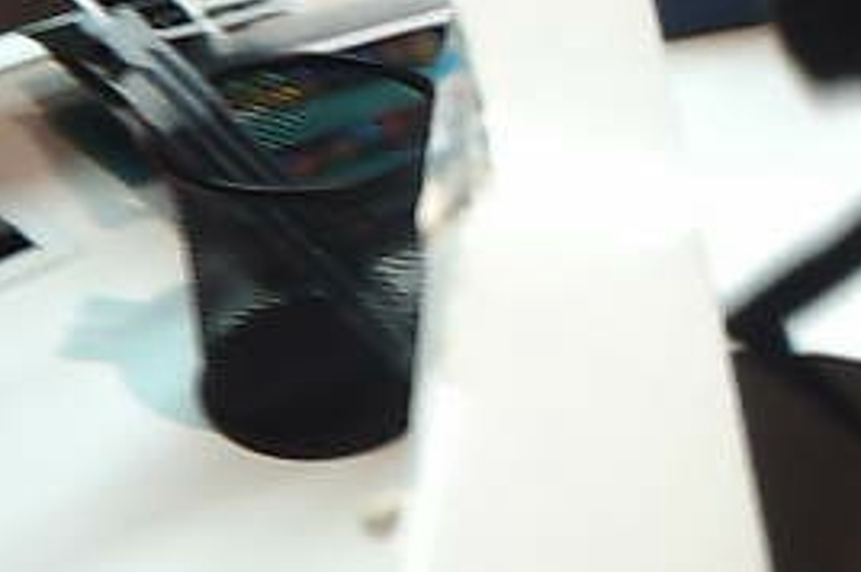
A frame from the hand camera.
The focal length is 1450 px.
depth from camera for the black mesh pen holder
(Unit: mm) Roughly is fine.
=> 436 mm.
